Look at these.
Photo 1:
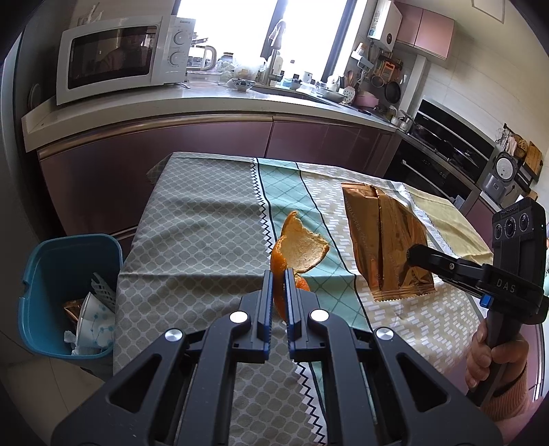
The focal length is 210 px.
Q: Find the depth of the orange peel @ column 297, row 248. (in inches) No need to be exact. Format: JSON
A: {"estimate_in": 6}
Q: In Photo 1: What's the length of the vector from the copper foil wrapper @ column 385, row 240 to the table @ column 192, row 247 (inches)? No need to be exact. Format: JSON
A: {"estimate_in": 8}
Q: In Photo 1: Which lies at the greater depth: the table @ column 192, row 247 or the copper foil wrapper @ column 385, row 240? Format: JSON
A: {"estimate": "table"}
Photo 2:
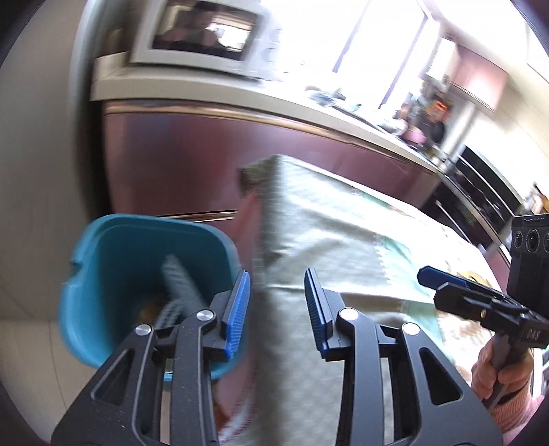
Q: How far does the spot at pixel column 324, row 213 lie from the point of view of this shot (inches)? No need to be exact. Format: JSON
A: {"estimate_in": 11}
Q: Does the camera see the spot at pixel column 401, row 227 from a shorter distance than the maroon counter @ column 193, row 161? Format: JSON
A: {"estimate": true}
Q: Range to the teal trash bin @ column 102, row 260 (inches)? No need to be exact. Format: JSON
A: {"estimate_in": 7}
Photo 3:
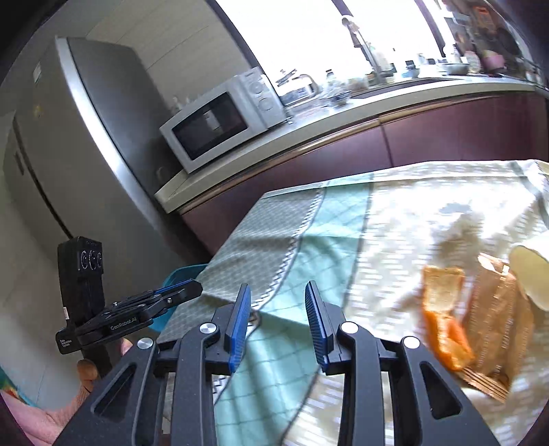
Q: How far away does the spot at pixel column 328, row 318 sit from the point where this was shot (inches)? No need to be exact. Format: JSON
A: {"estimate_in": 3}
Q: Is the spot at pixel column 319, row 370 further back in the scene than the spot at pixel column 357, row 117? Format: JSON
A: {"estimate": false}
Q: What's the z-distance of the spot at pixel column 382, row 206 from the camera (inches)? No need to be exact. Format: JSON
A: {"estimate_in": 10}
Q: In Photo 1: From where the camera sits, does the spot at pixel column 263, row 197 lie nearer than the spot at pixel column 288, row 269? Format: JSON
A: {"estimate": false}
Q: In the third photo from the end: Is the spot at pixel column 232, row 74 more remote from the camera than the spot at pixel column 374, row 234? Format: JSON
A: {"estimate": true}
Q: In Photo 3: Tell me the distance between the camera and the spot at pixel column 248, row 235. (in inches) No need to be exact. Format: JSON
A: {"estimate_in": 14}
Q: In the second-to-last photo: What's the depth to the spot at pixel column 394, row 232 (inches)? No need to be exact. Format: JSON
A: {"estimate_in": 13}
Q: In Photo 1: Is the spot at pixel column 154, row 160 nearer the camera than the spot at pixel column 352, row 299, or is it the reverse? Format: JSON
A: {"estimate": "spot at pixel column 352, row 299"}
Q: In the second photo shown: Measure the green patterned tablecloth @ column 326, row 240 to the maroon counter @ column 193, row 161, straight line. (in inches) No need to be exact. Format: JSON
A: {"estimate_in": 14}
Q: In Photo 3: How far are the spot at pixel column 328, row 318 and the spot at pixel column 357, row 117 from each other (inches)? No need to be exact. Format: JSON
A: {"estimate_in": 24}
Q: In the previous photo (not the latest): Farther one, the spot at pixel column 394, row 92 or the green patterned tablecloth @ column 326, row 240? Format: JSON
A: {"estimate": "spot at pixel column 394, row 92"}
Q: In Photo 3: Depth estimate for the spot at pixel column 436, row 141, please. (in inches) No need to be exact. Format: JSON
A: {"estimate_in": 20}
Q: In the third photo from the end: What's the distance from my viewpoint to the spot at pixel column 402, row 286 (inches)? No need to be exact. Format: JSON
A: {"estimate_in": 6}
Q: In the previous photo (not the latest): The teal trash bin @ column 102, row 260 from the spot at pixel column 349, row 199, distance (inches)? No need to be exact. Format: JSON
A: {"estimate_in": 15}
